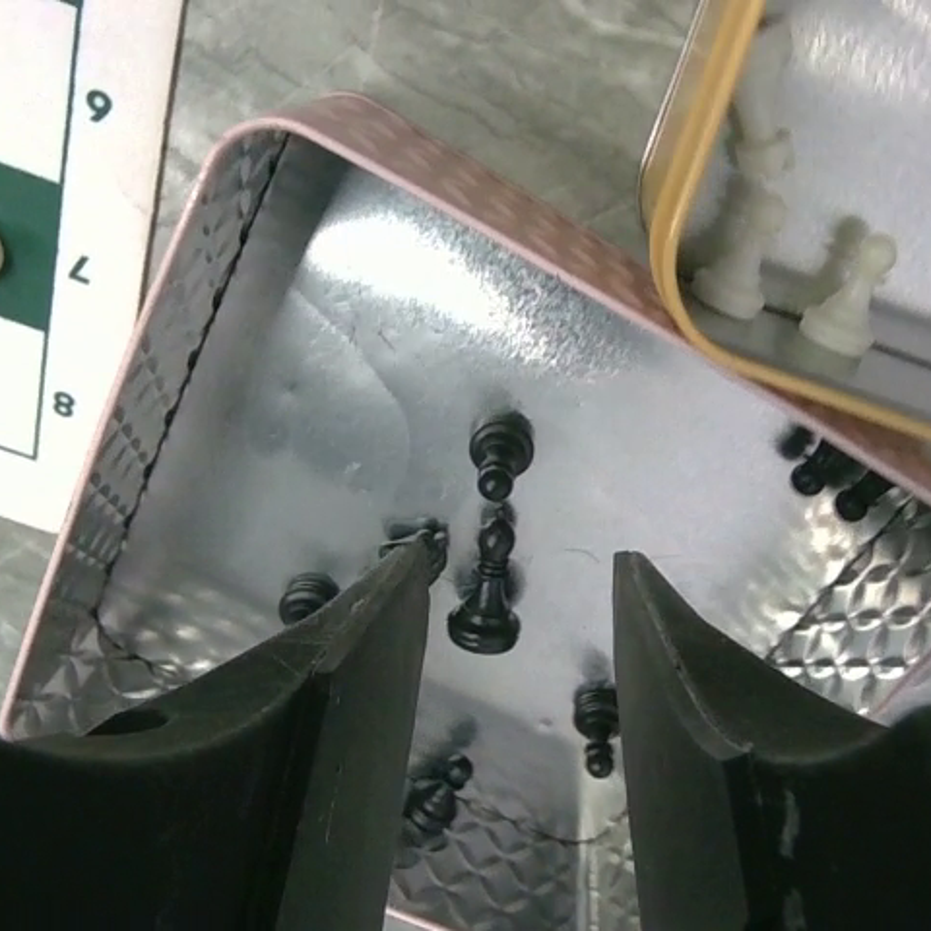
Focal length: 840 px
Turn the photo upside down with a half-turn. Is the black pawn at (501, 441) then to the left or right of the black chessman at (862, 503)?
Right.

If this image were projected onto a thin translucent screen, which side of the black chessmen at (598, 712) would the black chessman at (862, 503) seem to be on, right or left, to someone standing behind the screen?
Left.

For a loop over y counting up from 0 in top-left-origin pixel coordinates, which is reached first, the black chessmen at (598, 712) or the black chessman at (862, 503)?
The black chessman.

If a horizontal line sweeps up the photo from its bottom edge, which would it touch first, the black pawn at (501, 441) or the black chessmen at (598, 712)?
The black chessmen.

